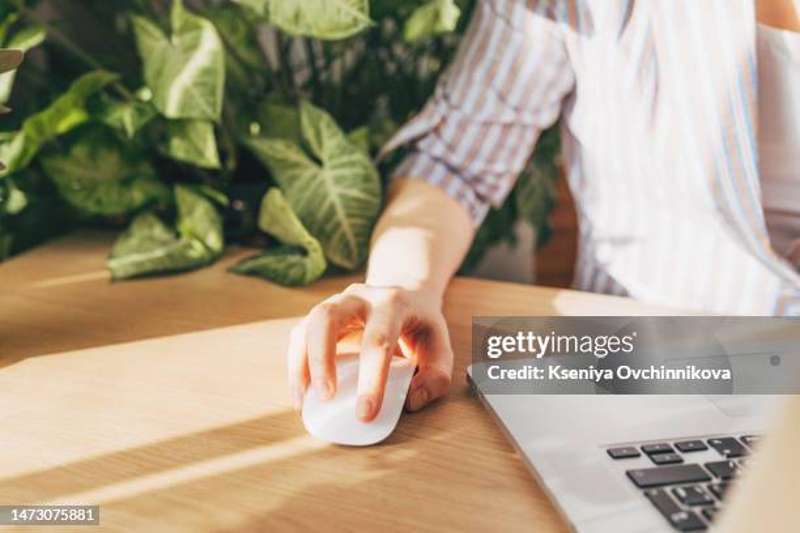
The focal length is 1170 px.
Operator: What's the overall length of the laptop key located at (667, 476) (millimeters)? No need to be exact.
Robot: 38 millimeters
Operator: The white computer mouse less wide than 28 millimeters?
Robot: nope
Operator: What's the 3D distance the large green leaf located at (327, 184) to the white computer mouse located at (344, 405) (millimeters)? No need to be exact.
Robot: 255 millimeters
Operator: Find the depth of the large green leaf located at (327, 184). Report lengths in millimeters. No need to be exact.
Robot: 851 millimeters
